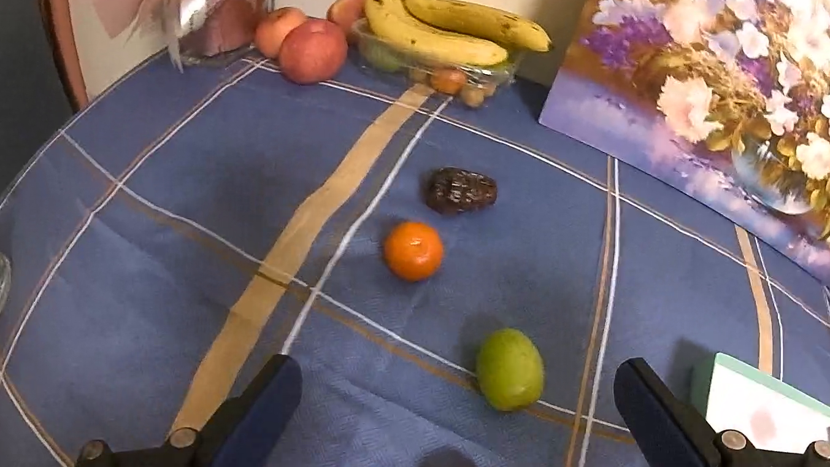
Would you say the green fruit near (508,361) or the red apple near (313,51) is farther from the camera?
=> The red apple
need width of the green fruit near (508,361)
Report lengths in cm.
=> Roughly 3.8 centimetres
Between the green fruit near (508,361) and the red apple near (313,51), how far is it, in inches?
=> Roughly 13.5 inches
